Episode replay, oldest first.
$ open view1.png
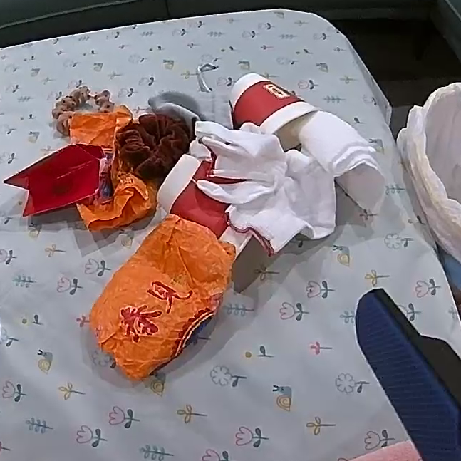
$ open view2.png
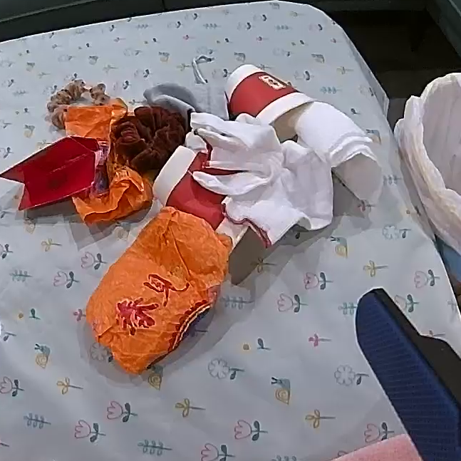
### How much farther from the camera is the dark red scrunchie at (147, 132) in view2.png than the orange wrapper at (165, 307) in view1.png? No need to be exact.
12 centimetres.

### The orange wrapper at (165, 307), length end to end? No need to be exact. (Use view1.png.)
About 13 centimetres.

